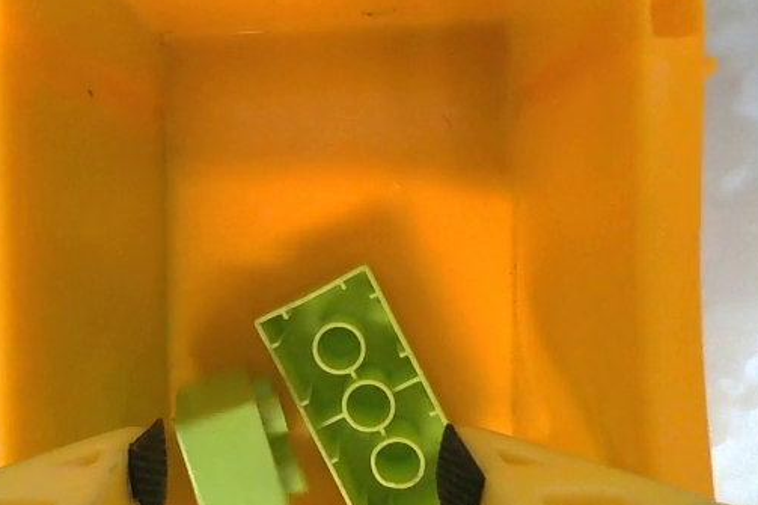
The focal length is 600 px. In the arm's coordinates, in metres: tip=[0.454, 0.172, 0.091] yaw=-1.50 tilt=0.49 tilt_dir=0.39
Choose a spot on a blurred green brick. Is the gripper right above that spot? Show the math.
Blurred green brick: at (237, 460)
Going straight down, the gripper lands at: (335, 375)
Offset right in the image ≈ -0.021 m
Offset up in the image ≈ -0.019 m
Image right, in the arm's axes = (cos(yaw), sin(yaw)) = (cos(-1.50), sin(-1.50)) = (0.071, -0.997)
Image up, in the arm's axes = (-sin(yaw), cos(yaw)) = (0.997, 0.071)
Move = offset right · image right + offset up · image up = -0.021 · (0.071, -0.997) + (-0.019) · (0.997, 0.071) = (-0.020, 0.020) m
New position = tip + move = (0.454, 0.172) + (-0.020, 0.020) = (0.434, 0.192) m
Distance to move = √((-0.020)² + 0.020²) = 0.028 m
Lined up (within 0.02 m)? 0.028 ≥ 0.02, so no
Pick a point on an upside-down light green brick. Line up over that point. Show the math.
Upside-down light green brick: at (368, 403)
Going straight down, the gripper lands at: (335, 375)
Offset right in the image ≈ 0.008 m
Offset up in the image ≈ -0.008 m
Image right, in the arm's axes = (cos(yaw), sin(yaw)) = (cos(-1.50), sin(-1.50)) = (0.071, -0.997)
Image up, in the arm's axes = (-sin(yaw), cos(yaw)) = (0.997, 0.071)
Move = offset right · image right + offset up · image up = 0.008 · (0.071, -0.997) + (-0.008) · (0.997, 0.071) = (-0.007, -0.009) m
New position = tip + move = (0.454, 0.172) + (-0.007, -0.009) = (0.447, 0.163) m
Distance to move = √((-0.007)² + (-0.009)²) = 0.011 m
Lined up before moving (within 0.02 m)? 0.011 < 0.02, so yes
